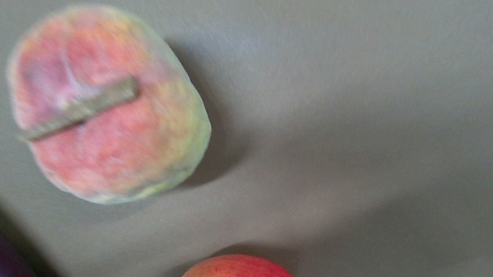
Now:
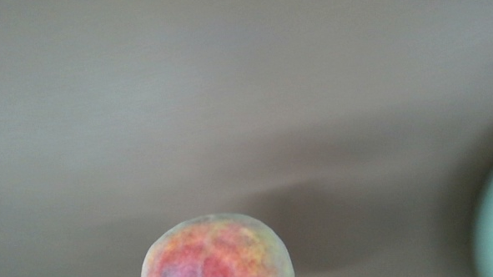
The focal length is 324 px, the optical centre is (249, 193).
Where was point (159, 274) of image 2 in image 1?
moved
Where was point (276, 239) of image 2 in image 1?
moved
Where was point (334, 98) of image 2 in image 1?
out of view
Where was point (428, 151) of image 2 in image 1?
out of view
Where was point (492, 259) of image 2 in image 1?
out of view
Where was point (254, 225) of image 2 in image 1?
moved
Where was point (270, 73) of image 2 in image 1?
out of view
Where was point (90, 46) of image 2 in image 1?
out of view
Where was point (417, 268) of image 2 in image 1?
out of view
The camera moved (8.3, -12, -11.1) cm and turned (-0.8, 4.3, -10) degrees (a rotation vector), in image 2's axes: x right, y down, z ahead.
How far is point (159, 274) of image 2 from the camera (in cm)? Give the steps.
Same point in image 1: it moved, so can't triangulate
Depth by eye ≈ 13.0 cm
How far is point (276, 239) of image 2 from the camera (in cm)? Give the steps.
Same point in image 1: it moved, so can't triangulate
Depth by eye ≈ 14.2 cm
